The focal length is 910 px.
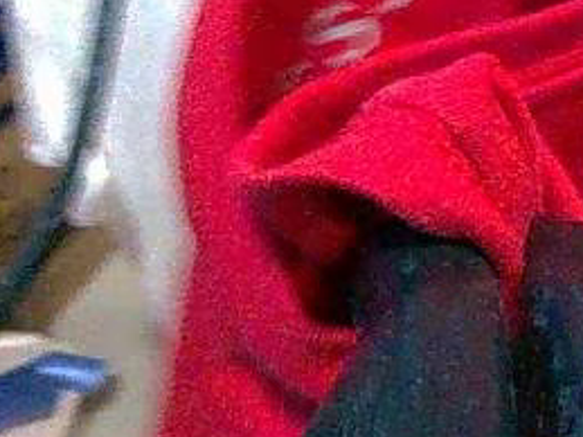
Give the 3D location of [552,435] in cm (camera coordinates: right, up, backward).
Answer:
(1.9, -1.6, -6.4)

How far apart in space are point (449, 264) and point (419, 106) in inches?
0.83

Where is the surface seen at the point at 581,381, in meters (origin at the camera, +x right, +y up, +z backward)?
(0.021, -0.012, -0.065)

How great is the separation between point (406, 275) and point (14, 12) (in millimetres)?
727

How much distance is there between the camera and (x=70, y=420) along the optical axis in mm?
1204

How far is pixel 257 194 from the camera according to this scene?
8.9 cm

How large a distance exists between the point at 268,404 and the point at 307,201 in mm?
26

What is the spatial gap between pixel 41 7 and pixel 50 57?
0.041 meters

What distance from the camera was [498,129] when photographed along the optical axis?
3.57 inches

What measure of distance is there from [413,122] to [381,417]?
0.035 metres

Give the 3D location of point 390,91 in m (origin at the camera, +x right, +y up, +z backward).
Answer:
(0.010, 0.014, -0.096)

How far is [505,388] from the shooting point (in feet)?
0.214

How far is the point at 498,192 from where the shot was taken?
87 mm

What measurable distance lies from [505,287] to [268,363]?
28 mm

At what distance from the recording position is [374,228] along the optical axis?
3.29 inches

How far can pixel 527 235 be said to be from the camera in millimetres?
85

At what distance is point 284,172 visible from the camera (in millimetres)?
86

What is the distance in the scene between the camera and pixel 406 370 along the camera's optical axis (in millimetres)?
65
